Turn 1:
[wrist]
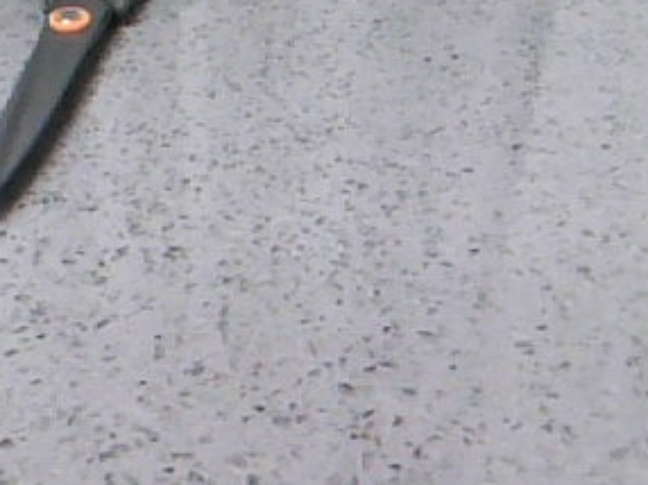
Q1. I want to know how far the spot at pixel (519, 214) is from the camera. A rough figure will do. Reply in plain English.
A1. 241 mm from the camera.

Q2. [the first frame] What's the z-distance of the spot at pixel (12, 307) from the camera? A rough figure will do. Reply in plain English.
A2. Around 206 mm.

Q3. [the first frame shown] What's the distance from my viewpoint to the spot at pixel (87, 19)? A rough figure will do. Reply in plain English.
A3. Looks like 288 mm.

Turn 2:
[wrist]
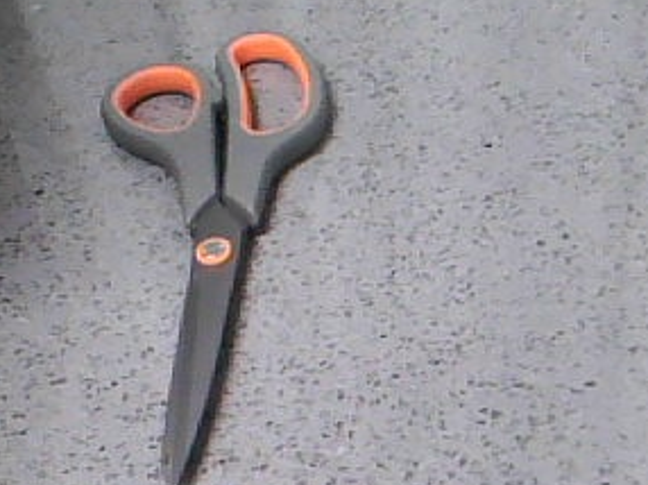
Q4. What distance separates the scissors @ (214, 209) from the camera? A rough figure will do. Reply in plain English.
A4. I'd say 337 mm.

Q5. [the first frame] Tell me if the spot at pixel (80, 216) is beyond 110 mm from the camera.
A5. Yes.

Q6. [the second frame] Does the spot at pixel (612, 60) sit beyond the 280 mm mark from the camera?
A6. Yes.

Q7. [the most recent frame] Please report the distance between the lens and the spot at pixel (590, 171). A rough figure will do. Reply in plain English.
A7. I'd say 346 mm.

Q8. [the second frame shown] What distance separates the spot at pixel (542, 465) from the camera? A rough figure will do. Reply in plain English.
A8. It's 264 mm away.

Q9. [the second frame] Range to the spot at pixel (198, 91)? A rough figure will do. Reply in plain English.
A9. That's 385 mm.

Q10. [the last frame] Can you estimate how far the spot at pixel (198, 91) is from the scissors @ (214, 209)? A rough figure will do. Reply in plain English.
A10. The distance is about 64 mm.

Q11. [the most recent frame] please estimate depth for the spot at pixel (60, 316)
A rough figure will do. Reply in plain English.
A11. I'd estimate 321 mm.

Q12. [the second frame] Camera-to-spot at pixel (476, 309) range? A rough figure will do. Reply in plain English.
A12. Approximately 306 mm.

